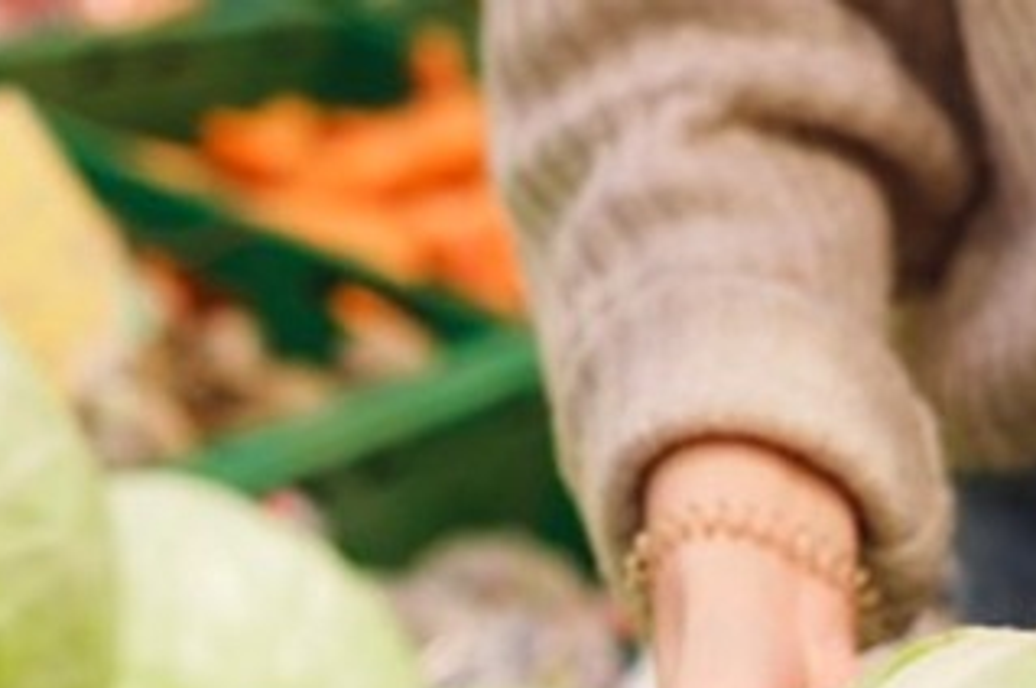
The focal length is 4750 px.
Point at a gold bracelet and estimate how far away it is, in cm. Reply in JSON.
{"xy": [755, 533], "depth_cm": 128.4}
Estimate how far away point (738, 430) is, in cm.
129.4
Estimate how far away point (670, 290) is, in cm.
133.3
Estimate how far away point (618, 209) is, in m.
1.36
